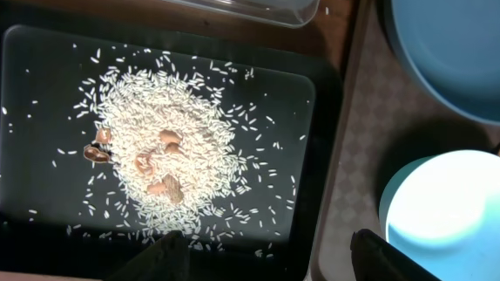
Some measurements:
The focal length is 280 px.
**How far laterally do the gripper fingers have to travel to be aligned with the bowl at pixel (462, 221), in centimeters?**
18.1 centimeters to the right

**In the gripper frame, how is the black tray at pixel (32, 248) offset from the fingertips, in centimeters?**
18.9 centimeters to the left; 10.2 centimeters down; 9.4 centimeters forward

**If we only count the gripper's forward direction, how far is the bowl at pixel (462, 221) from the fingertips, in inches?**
5.2 inches

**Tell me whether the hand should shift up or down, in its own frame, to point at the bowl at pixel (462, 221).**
down

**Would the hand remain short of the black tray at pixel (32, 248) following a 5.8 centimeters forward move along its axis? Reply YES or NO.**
YES

